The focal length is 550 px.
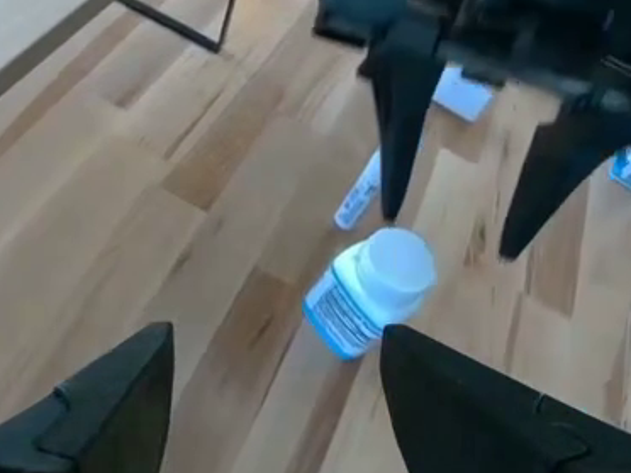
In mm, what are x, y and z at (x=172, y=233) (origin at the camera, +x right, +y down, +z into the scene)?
(-94, -2, 350)

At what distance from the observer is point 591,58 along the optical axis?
23.9cm

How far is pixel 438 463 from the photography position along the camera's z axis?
0.086m

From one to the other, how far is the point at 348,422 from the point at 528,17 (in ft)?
0.741

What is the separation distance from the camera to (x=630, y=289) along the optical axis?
0.469 meters

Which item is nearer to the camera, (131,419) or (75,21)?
(131,419)

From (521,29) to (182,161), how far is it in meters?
0.233

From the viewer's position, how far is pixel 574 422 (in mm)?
72

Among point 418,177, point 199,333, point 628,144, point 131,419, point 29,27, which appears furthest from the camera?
point 418,177

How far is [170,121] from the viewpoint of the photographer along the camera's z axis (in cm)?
39.9

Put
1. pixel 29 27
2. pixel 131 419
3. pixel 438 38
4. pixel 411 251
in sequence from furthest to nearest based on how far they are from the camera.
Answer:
pixel 411 251 → pixel 438 38 → pixel 29 27 → pixel 131 419

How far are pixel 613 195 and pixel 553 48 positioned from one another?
1.115 ft

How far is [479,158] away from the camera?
49.4 cm

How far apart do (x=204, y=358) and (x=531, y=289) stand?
25.5 centimetres

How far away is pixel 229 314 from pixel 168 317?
0.124ft

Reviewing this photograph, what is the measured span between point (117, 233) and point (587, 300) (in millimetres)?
351

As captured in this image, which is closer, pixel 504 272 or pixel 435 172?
pixel 504 272

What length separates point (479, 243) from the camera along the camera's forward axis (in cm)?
44.0

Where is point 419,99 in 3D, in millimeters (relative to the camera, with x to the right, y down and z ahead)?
(44, -59, 248)

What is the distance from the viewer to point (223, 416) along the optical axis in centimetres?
30.0

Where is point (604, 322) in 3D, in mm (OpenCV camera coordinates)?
(212, 65, 439)

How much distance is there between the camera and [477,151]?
1.635 ft

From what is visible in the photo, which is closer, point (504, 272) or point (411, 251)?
point (411, 251)
